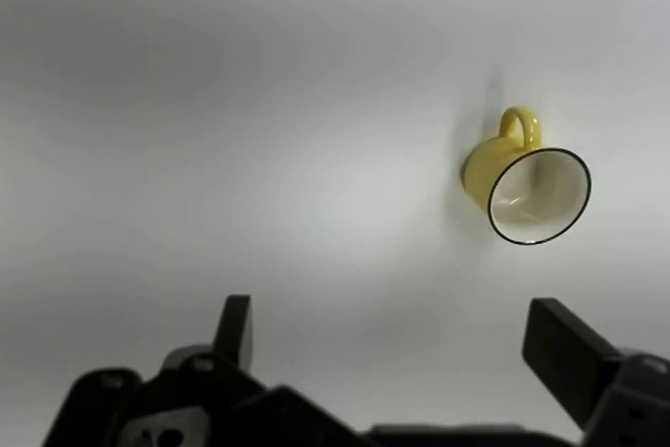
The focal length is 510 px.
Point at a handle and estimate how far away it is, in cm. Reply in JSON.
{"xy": [518, 112], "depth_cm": 47.6}
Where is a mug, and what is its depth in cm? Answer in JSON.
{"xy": [527, 179], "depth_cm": 55.7}
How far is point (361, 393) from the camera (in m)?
0.689
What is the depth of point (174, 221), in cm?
56.0
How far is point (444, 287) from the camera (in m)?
0.621
